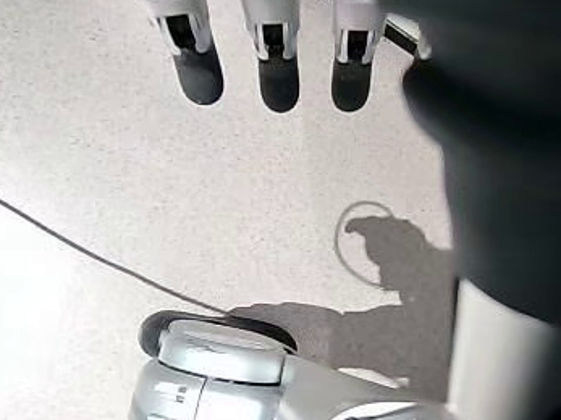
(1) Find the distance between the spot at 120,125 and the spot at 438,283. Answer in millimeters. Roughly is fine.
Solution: 505 mm
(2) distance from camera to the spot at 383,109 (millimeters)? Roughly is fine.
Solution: 795 mm
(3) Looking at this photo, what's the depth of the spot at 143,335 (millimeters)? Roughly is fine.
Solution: 587 mm
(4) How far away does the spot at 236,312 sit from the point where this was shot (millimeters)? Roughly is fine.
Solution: 661 mm
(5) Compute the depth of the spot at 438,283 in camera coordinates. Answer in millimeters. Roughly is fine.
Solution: 745 mm
